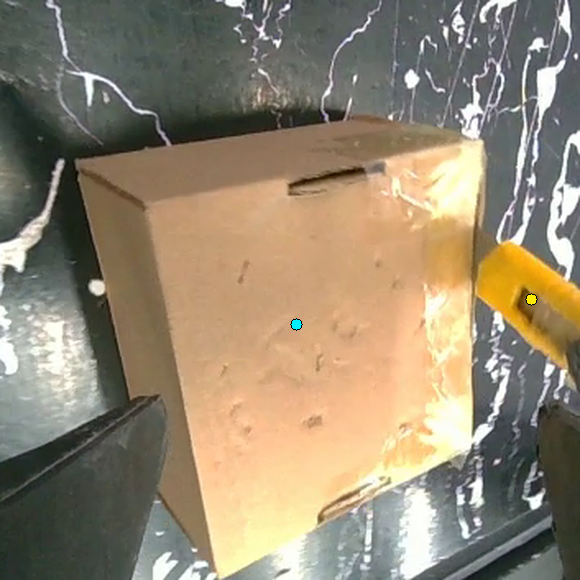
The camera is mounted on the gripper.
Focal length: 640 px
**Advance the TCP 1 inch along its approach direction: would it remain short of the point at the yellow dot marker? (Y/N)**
Y

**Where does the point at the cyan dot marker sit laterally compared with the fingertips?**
0.6 inches left

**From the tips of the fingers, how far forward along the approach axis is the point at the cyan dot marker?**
1.2 inches

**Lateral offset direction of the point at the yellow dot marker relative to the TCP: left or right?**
right

